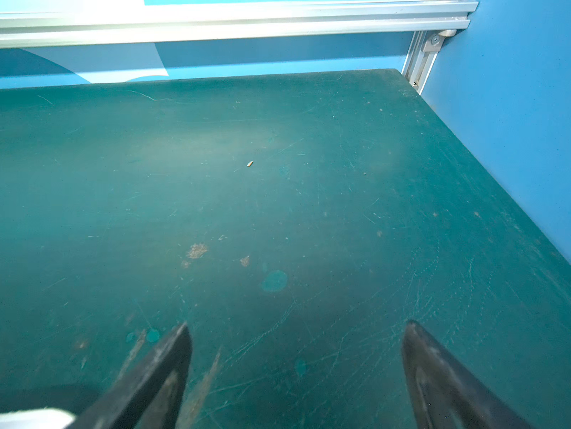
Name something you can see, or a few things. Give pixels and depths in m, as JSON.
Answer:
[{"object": "small pale crumb", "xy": [250, 163], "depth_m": 0.260}]

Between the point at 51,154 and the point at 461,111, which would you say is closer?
the point at 51,154

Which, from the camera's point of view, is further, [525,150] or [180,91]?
[180,91]

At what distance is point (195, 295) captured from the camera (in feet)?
0.587

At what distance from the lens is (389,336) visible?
16.5cm

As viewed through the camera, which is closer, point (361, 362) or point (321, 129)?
point (361, 362)

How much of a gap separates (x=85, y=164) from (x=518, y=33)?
1.524 feet

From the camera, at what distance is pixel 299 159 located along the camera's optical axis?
26.7 centimetres

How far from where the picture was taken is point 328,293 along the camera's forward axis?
18.1 cm

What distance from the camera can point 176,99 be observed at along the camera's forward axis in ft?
1.089

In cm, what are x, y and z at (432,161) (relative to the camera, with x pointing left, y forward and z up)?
(-16.7, 26.7, 5.6)

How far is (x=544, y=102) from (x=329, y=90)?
0.775 ft

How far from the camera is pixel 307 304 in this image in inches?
6.95

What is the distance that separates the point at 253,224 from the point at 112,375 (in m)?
0.129

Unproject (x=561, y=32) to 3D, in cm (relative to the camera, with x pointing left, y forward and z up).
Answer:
(-24.1, 19.6, 14.7)

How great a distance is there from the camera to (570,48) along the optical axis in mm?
193

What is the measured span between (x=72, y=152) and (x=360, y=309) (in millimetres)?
330

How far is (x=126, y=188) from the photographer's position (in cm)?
23.8
